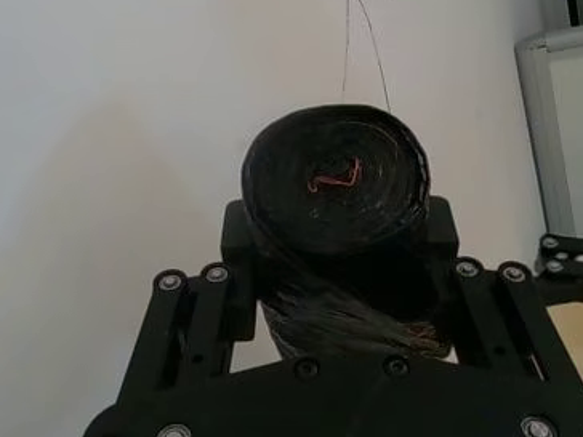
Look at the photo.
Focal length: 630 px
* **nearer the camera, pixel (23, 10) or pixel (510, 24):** pixel (23, 10)
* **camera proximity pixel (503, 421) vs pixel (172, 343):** pixel (503, 421)
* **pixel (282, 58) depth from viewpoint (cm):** 29
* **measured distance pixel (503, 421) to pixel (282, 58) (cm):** 22
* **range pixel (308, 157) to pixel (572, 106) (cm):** 85
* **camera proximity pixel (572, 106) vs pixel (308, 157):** pixel (308, 157)
